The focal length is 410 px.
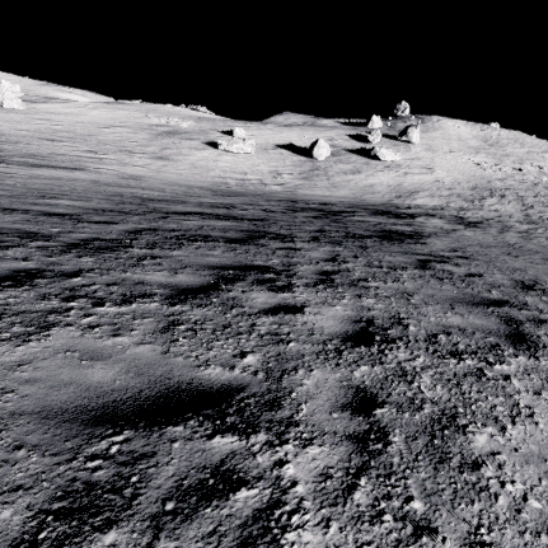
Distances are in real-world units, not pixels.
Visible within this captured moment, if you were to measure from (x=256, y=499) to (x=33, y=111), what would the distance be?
49993 mm

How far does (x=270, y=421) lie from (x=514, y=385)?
250cm

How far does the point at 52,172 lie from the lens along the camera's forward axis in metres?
20.3

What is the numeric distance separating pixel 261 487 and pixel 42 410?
1.43 m

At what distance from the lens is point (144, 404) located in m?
2.73

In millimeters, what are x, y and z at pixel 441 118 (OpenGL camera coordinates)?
(31309, 28922, -74596)

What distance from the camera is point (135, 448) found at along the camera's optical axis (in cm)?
233

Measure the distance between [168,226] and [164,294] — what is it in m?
5.04

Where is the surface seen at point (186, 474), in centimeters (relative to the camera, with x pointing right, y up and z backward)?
(-46, -107, -219)

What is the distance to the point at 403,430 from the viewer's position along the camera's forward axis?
2847 mm

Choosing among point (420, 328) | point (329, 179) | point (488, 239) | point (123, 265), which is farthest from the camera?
point (329, 179)

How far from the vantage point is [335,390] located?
3233mm

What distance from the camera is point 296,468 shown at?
235 cm

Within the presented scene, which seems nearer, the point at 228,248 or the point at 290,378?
the point at 290,378

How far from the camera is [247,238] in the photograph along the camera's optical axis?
9.56 m

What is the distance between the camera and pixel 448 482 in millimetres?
2408

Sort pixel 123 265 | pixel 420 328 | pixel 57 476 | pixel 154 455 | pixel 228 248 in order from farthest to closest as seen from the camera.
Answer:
pixel 228 248, pixel 123 265, pixel 420 328, pixel 154 455, pixel 57 476

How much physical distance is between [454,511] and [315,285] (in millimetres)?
4236

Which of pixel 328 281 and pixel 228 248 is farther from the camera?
pixel 228 248

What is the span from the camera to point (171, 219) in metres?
10.9

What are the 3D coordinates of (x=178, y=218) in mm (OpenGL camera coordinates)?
(-2614, 1554, -11269)

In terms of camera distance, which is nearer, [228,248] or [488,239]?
[228,248]

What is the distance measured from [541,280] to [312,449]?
909cm
